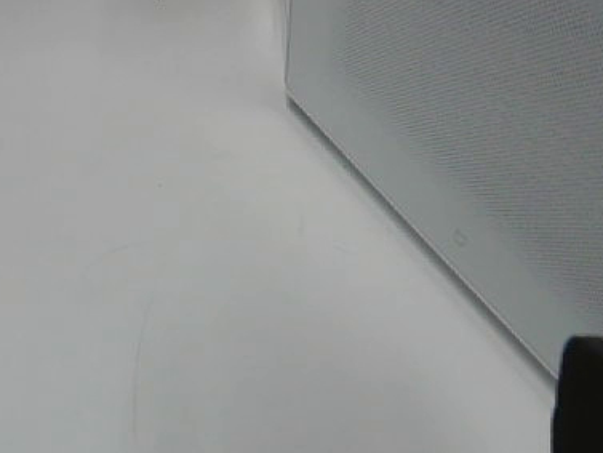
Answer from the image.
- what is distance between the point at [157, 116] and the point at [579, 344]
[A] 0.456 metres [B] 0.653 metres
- A
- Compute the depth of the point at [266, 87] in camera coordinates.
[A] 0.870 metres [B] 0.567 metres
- B
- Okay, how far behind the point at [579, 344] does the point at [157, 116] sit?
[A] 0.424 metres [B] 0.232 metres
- A
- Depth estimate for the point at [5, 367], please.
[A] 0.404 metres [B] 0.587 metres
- A
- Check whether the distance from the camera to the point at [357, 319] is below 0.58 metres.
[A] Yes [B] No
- A
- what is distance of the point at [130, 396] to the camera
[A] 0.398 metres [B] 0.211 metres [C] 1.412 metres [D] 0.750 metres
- A
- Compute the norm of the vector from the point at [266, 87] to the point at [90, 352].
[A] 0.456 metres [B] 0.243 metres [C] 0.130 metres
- B
